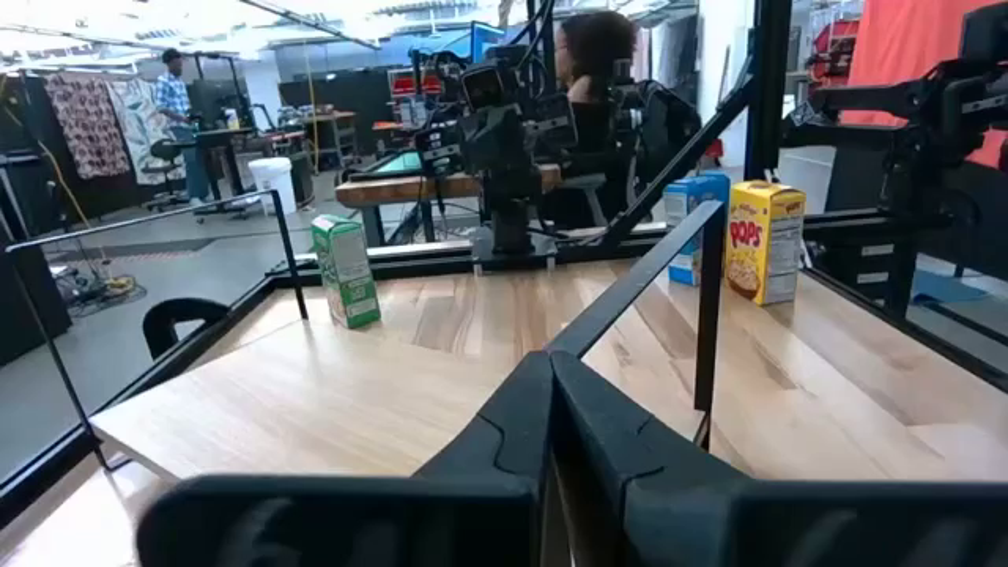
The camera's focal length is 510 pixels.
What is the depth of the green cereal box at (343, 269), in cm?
58.8
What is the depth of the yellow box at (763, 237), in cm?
55.7
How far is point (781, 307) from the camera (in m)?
0.563
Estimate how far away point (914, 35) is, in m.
2.726
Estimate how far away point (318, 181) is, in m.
4.977
